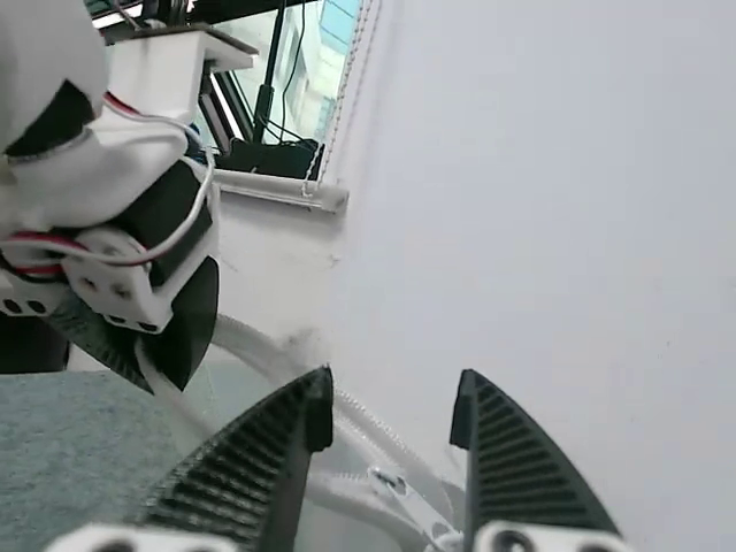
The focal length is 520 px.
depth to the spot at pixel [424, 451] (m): 0.512
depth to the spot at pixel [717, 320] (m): 0.382
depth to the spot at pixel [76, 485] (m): 0.375
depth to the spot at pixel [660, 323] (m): 0.404
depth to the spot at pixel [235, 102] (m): 1.344
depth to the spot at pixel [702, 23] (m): 0.430
